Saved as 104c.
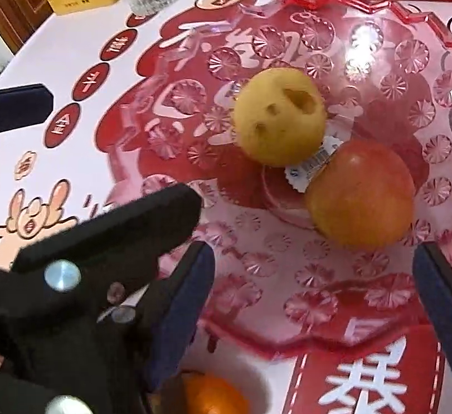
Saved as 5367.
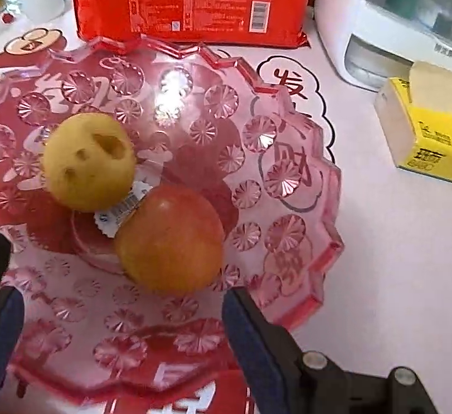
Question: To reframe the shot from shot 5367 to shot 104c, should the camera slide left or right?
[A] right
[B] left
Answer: B

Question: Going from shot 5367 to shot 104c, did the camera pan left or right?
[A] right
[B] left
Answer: B

